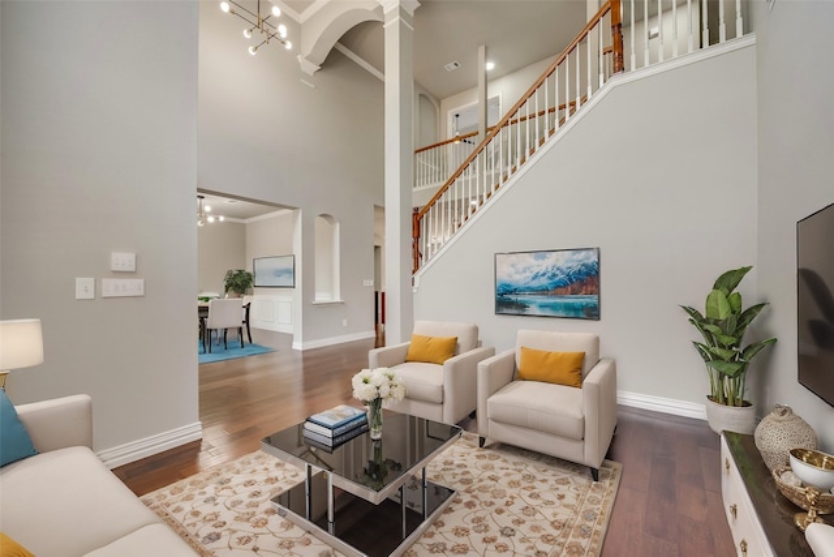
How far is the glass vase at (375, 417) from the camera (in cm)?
194.6
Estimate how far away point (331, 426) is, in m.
1.947
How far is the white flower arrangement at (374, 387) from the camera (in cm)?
191.2
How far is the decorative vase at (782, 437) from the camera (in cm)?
158.5
